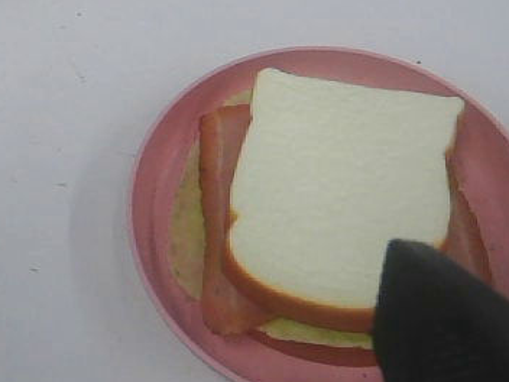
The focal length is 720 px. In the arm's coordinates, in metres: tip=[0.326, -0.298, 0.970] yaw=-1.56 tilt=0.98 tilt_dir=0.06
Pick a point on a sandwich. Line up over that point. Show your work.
Sandwich: at (333, 198)
Going straight down, the gripper lands: below the image
Error right in the image ≈ 0.069 m
Error up in the image ≈ 0.118 m
Image right, in the arm's axes = (cos(yaw), sin(yaw)) = (cos(-1.56), sin(-1.56)) = (0.011, -1.000)
Image up, in the arm's axes = (-sin(yaw), cos(yaw)) = (1.000, 0.011)
Move = error right × image right + error up × image up = 0.069 × (0.011, -1.000) + 0.118 × (1.000, 0.011) = (0.119, -0.068) m
Target = tip + move = (0.326, -0.298) + (0.119, -0.068) = (0.445, -0.366) m
Length of the move = √(0.119² + (-0.068)²) = 0.137 m
Lined up to begin with (within 0.02 m)? 0.137 ≥ 0.02, so no
